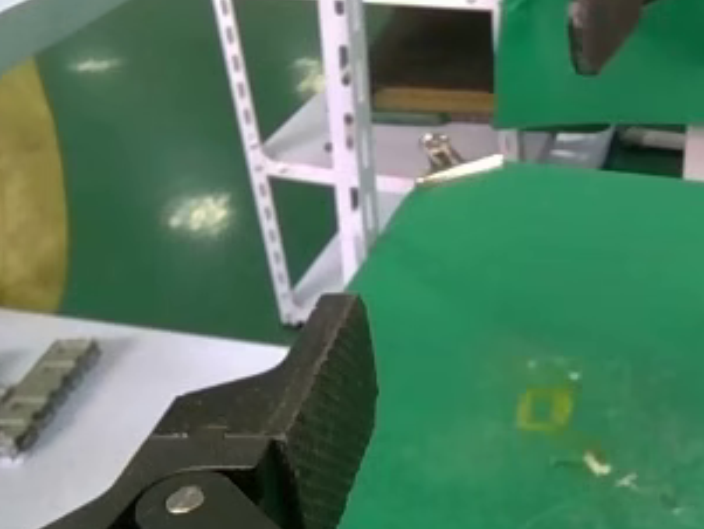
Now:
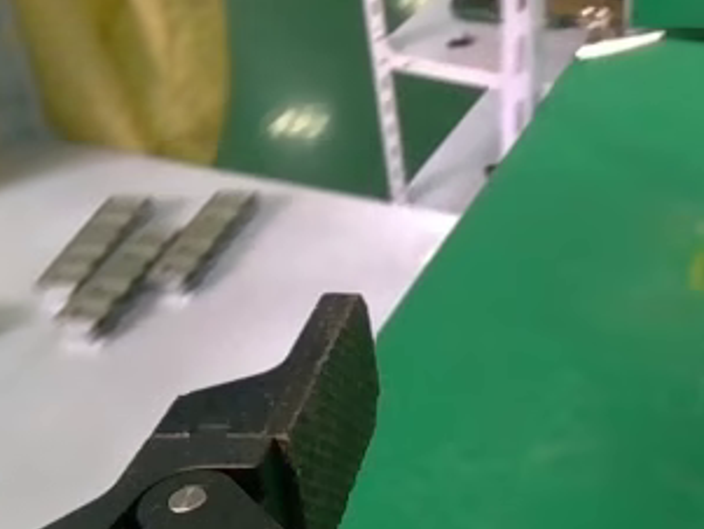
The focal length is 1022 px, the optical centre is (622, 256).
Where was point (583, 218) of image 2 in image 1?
[413, 361]
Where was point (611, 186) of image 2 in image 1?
[443, 323]
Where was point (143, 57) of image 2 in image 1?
out of view
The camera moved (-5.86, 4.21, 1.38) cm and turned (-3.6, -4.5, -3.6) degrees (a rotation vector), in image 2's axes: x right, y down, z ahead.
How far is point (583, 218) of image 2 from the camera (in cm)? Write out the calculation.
Same point in image 1: (413, 361)
Lens distortion: small
Corrected for the turn = (413, 361) rotated by (3.6, 4.5, 3.6) degrees = (492, 285)
Disparity in x = 492 - 583 = -91 px
Pixels from centre = 492 - 622 = -130 px
Depth = (focal length × move right - pixels from centre × move ahead) / disparity = (1022 × (-5.86) - (-130) × 1.38) / (-91) = (-5988.92 - (-179.4)) / (-91) = -5809.52 / (-91) = 63.8 cm
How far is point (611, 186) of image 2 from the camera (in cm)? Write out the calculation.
Same point in image 1: (443, 323)
Lens distortion: small
Corrected for the turn = (443, 323) rotated by (3.6, 4.5, 3.6) degrees = (523, 250)
Disparity in x = 523 - 611 = -88 px
Pixels from centre = 523 - 622 = -99 px
Depth = (focal length × move right - pixels from centre × move ahead) / disparity = (1022 × (-5.86) - (-99) × 1.38) / (-88) = (-5988.92 - (-136.62)) / (-88) = -5852.3 / (-88) = 66.5 cm
